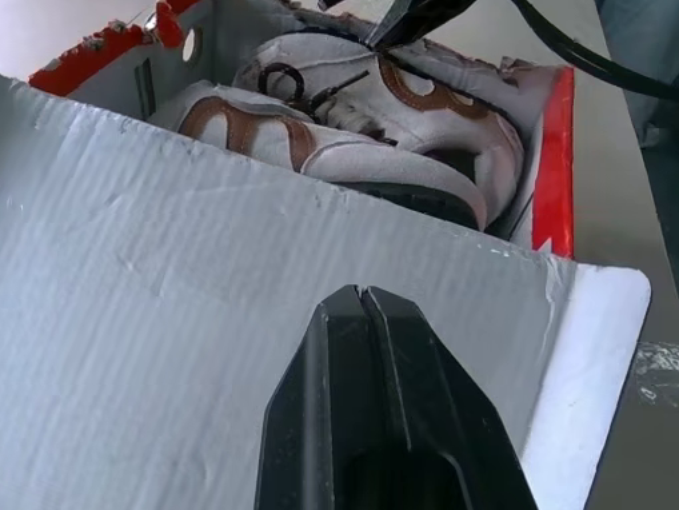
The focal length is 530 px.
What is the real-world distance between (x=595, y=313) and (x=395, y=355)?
0.247ft

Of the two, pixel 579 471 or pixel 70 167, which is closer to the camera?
pixel 579 471

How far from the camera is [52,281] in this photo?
5.47 inches

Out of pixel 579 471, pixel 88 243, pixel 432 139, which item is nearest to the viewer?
pixel 579 471

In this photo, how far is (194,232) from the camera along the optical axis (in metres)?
0.14

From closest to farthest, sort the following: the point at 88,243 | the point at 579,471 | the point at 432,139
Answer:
the point at 579,471 < the point at 88,243 < the point at 432,139

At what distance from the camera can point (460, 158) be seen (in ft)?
0.68

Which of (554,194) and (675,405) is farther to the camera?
(675,405)

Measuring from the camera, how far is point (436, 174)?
18.5 cm

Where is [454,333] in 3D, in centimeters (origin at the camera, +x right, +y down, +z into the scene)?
(2.8, 1.9, 13.0)

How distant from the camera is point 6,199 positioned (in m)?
0.14

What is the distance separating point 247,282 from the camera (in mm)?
135

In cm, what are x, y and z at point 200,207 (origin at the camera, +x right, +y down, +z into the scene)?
(-3.8, -1.3, 14.2)

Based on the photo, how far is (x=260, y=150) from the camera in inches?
7.34

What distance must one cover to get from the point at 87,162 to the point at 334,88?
107 millimetres

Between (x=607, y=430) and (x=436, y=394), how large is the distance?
6.2 centimetres

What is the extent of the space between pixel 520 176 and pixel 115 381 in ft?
0.53

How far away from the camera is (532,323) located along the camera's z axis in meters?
0.13

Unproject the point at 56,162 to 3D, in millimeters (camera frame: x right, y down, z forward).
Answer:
(-79, -26, 145)

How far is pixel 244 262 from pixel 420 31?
0.424 ft

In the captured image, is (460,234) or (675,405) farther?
(675,405)

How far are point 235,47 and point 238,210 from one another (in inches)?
5.46

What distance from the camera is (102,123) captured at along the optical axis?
15.3 cm
